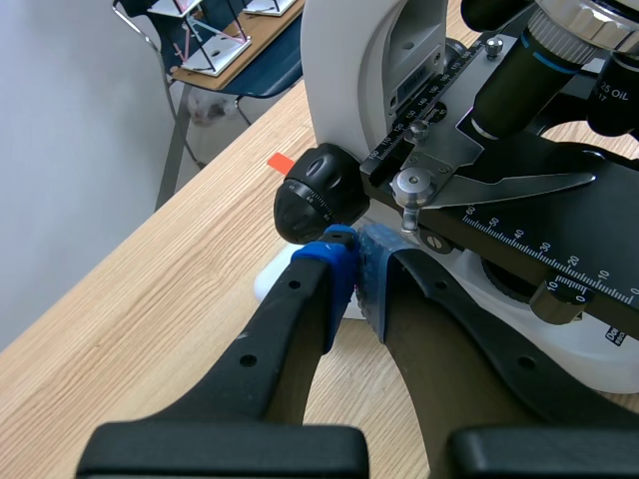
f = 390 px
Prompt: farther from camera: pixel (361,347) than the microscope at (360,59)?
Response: Yes.

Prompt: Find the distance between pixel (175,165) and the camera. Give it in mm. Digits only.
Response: 1532

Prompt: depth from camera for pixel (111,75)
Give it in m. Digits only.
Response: 1.278

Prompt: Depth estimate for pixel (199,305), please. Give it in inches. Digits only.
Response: 14.9

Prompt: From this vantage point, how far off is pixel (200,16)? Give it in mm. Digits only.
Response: 1202

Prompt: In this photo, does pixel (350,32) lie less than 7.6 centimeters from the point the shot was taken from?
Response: No.

